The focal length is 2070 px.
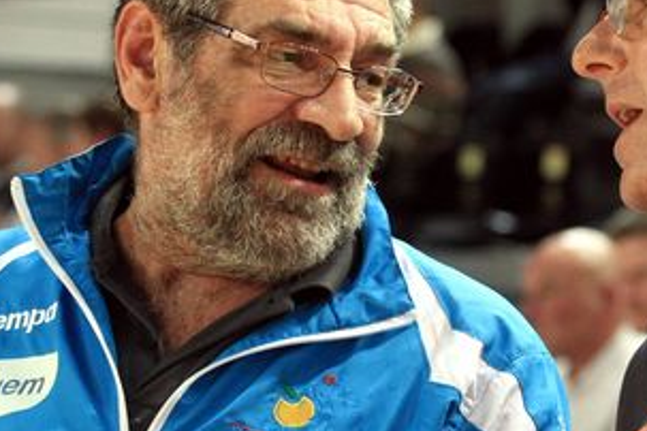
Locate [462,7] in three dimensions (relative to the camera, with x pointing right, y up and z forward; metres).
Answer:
(0.67, 1.00, 9.96)

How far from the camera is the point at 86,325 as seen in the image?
2.84 m

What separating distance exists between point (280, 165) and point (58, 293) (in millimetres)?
359

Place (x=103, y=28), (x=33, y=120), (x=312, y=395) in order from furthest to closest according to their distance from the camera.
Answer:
(x=103, y=28) → (x=33, y=120) → (x=312, y=395)

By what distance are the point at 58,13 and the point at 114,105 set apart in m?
7.70

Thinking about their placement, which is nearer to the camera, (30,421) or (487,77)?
(30,421)

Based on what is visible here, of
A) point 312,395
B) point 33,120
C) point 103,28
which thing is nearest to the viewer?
point 312,395

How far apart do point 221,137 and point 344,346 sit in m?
0.35

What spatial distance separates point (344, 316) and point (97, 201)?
50cm

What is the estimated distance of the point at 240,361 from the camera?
2.72 m

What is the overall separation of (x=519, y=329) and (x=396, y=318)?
172 millimetres

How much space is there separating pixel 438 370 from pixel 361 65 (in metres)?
0.46

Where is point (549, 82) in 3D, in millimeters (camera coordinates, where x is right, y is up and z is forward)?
(913, 538, 8336)

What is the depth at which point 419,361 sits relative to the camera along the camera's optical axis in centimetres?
270

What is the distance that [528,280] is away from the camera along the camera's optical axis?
5832mm

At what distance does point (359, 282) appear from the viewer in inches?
110

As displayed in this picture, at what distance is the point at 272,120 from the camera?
2.83 meters

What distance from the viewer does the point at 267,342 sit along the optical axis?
2710 mm

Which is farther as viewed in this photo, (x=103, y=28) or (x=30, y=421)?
(x=103, y=28)

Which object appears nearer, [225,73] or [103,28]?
[225,73]

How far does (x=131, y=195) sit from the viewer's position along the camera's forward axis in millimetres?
3091

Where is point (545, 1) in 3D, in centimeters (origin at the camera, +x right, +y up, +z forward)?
(103, 99, 956)

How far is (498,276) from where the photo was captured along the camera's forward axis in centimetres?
751
